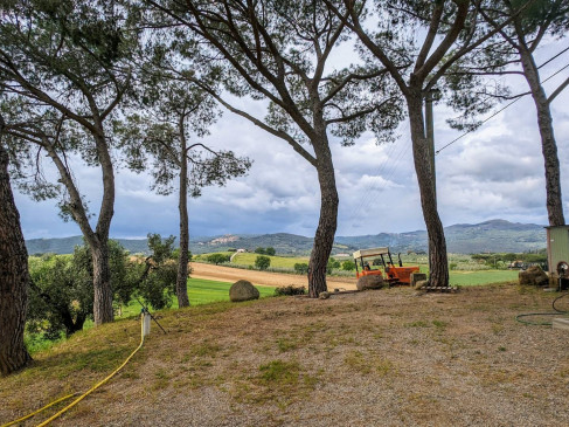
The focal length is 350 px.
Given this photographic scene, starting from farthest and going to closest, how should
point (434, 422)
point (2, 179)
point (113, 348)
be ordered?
point (113, 348) > point (2, 179) > point (434, 422)

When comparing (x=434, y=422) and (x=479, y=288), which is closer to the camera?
(x=434, y=422)

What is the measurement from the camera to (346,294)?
35.9 ft

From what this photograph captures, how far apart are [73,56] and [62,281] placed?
9.80 metres

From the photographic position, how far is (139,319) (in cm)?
934

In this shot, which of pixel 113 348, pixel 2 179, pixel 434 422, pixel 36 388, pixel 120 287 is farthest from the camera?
pixel 120 287

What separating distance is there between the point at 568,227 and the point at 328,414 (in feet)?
32.2

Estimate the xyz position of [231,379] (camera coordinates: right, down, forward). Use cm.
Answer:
(-64, 201, 417)

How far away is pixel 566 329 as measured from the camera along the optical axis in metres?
5.30

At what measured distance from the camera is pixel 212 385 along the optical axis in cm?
401

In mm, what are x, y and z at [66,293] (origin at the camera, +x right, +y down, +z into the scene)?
(-9210, 3347, 14203)

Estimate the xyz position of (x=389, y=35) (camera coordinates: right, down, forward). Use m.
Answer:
(3.28, -5.57, 10.98)

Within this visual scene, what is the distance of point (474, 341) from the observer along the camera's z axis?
5.07 metres

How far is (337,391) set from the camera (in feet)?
11.8

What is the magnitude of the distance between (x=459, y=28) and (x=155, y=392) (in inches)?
402

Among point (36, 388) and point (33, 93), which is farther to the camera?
point (33, 93)

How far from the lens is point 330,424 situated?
2930 mm

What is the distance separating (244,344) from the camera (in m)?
5.69

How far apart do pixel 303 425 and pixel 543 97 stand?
43.7ft

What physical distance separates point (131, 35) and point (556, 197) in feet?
44.8

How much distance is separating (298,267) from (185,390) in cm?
4191

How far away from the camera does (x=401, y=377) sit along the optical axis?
388cm

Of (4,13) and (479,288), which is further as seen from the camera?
(479,288)
